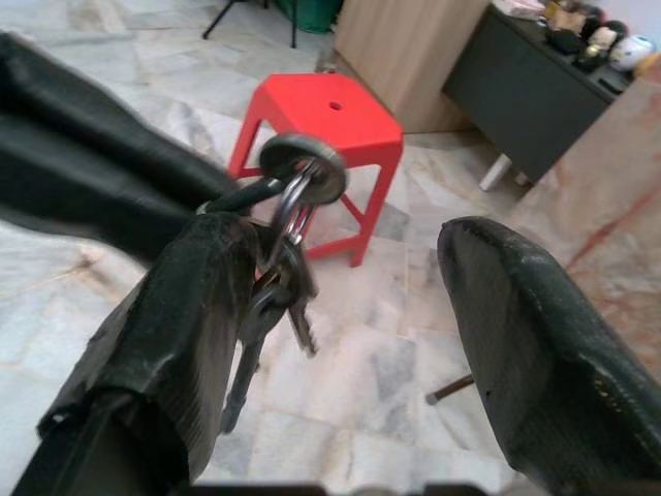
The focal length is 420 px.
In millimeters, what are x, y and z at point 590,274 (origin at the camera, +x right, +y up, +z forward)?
(430, -54, 685)

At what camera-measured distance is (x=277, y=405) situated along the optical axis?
0.862 m

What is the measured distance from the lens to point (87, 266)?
0.933 meters

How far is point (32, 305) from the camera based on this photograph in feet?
2.756

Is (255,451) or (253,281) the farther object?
(255,451)

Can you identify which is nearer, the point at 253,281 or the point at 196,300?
the point at 196,300

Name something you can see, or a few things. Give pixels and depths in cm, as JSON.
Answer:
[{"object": "keys", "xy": [281, 279], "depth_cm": 10.8}]

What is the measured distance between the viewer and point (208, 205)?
0.102 meters

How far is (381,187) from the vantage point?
97.5 centimetres

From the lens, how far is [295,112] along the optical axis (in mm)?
826

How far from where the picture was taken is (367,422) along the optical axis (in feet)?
2.959

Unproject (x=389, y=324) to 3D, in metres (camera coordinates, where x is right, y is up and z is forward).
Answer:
(0.154, -0.218, 1.092)

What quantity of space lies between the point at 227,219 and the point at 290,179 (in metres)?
0.017

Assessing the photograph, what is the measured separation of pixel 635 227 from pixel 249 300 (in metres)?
0.713

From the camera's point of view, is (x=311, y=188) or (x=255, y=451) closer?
(x=311, y=188)

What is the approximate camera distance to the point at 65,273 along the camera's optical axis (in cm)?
90.9

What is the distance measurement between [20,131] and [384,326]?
3.442 ft

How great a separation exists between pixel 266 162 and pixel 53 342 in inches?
36.16
